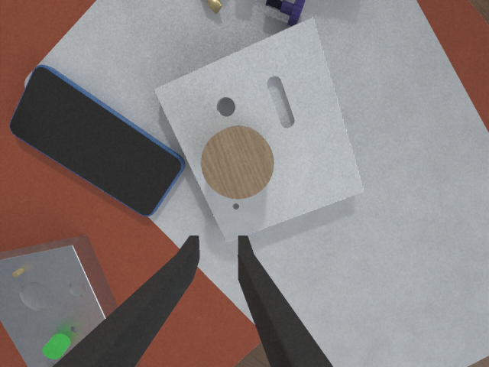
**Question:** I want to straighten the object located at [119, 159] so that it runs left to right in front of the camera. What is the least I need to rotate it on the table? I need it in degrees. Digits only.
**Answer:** 36

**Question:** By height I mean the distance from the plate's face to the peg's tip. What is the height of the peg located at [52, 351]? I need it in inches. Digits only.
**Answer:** 0.5

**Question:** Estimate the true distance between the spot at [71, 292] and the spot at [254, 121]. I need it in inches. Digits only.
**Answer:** 9.5

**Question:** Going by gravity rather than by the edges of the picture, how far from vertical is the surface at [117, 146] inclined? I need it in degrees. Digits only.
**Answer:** 90

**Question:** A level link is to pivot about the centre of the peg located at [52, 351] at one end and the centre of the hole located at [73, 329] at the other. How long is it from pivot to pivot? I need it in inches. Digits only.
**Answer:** 0.9

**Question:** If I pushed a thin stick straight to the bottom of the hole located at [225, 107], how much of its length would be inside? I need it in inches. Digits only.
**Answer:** 0.4

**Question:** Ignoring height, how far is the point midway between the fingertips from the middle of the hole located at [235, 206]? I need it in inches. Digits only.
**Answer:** 0.6

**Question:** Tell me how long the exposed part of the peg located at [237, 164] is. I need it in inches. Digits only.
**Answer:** 1.2

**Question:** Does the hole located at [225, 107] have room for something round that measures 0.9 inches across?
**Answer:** Nope

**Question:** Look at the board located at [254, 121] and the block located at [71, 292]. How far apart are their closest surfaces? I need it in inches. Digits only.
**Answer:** 5.2

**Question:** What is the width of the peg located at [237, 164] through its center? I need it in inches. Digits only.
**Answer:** 2.1

